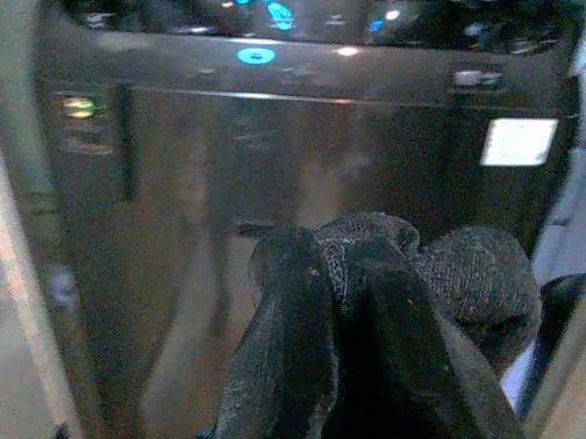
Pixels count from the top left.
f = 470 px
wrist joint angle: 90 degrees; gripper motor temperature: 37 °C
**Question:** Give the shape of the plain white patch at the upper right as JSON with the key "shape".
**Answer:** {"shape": "rectangle"}

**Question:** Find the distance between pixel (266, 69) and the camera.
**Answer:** 39.6 cm

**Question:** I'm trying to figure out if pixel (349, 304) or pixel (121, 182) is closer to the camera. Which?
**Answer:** Pixel (349, 304)

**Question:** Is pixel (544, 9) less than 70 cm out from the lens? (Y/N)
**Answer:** Y

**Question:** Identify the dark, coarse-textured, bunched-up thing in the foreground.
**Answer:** It looks like a crumpled piece of dark knitted fabric, perhaps a garment.

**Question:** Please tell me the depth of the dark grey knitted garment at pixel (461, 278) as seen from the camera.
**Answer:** 9.8 cm

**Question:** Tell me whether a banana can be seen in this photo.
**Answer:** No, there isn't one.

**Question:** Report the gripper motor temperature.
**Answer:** The gripper motor temperature is 37 °C.

